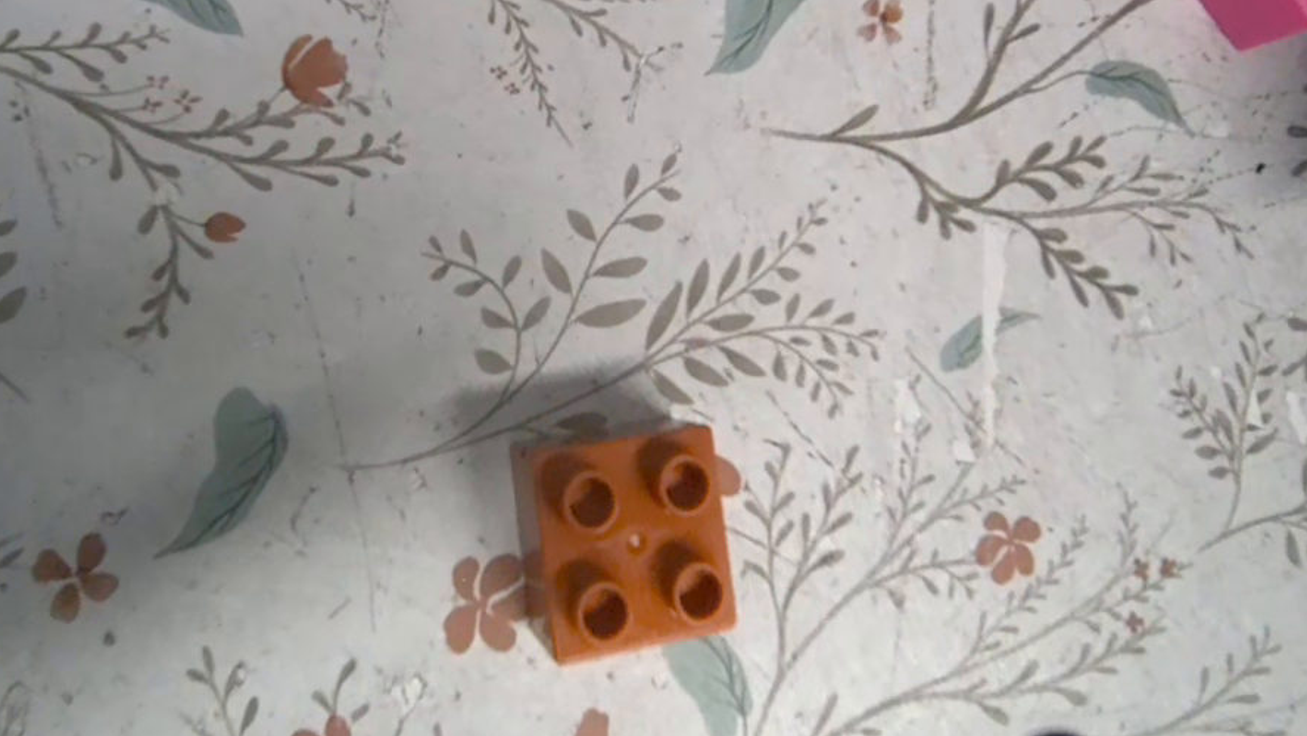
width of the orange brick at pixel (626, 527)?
Roughly 3.1 centimeters
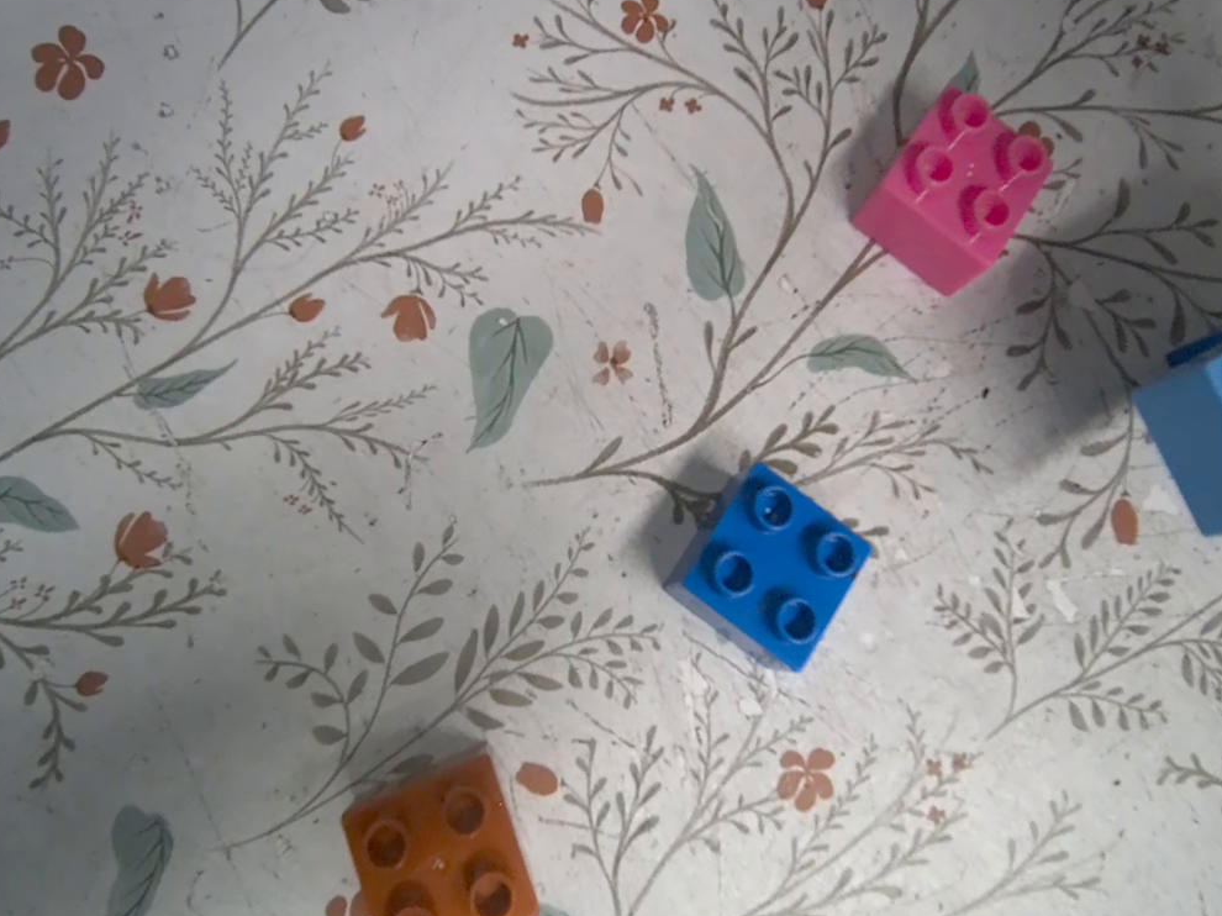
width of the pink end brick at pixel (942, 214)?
Roughly 3.0 centimeters
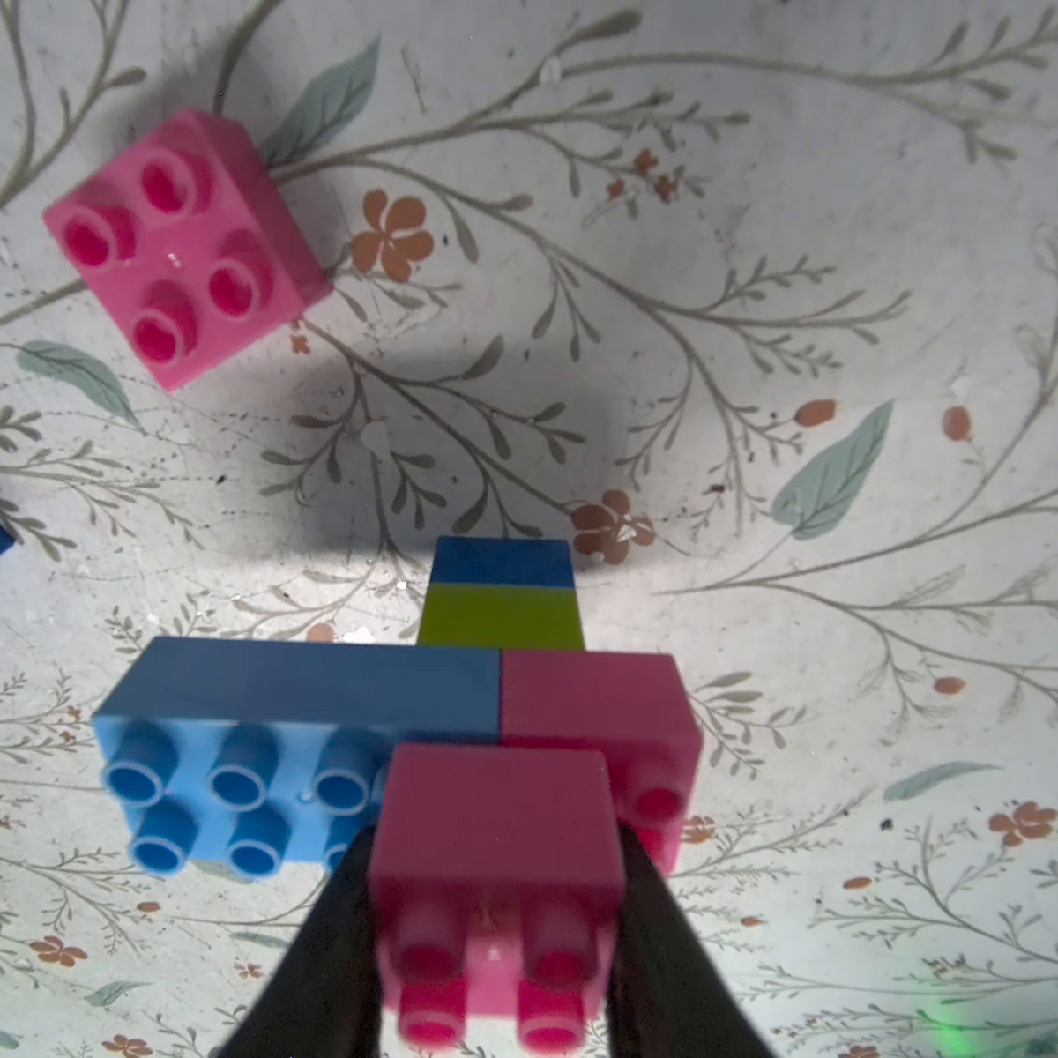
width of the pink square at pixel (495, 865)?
Roughly 3.1 centimeters
